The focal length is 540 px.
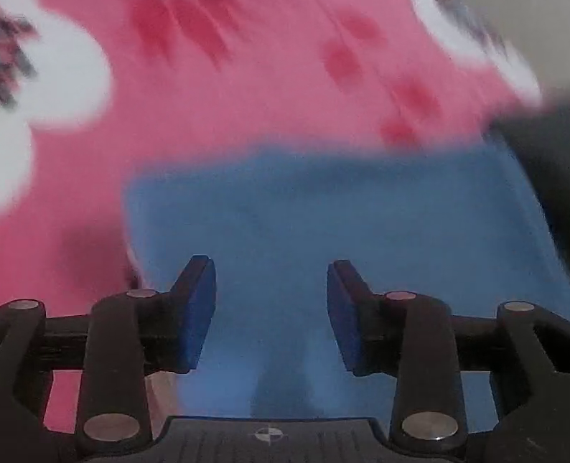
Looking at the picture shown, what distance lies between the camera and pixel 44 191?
0.30m

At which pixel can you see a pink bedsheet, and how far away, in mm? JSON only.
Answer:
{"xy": [197, 47], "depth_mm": 394}

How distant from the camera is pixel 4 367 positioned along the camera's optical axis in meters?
0.07

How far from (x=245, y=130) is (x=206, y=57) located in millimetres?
70

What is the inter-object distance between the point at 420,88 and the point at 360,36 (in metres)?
0.08

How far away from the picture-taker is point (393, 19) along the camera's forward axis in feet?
1.72

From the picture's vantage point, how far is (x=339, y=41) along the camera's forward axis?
0.47 meters

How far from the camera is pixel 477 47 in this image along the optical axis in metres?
0.58

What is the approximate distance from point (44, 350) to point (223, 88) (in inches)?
12.74

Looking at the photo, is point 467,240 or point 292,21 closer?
point 467,240

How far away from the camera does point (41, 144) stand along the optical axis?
307mm

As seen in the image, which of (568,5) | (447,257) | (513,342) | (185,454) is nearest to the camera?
(185,454)

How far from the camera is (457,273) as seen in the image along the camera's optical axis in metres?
0.25

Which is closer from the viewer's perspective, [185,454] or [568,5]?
[185,454]

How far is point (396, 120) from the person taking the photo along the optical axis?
0.45 m

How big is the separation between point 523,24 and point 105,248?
50.59 inches

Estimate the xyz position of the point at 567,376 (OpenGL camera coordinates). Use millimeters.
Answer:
(43, -24, -73)

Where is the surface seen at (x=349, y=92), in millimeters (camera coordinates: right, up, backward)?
(56, 117, -442)
